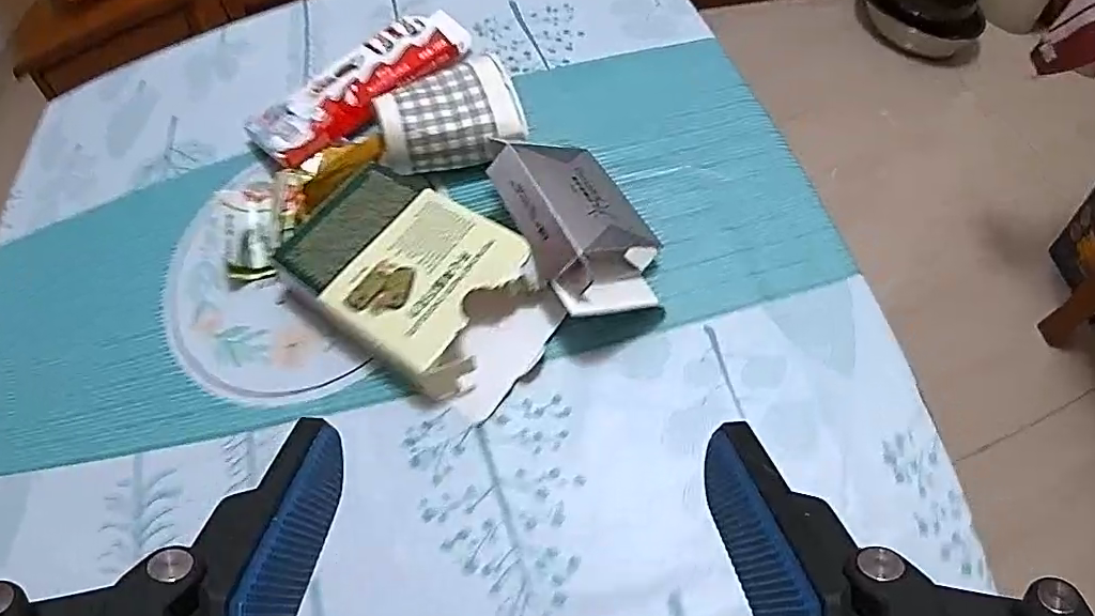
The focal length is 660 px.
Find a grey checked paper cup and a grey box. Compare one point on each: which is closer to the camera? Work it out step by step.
Grey checked paper cup: at (453, 114), depth ≈ 39.5 cm
Grey box: at (574, 221), depth ≈ 33.6 cm
Comparison: 33.6 < 39.5
Answer: grey box
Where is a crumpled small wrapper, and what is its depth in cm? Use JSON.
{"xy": [250, 233], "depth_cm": 39.8}
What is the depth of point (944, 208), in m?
1.145
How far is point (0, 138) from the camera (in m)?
1.816
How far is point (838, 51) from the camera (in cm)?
143.7
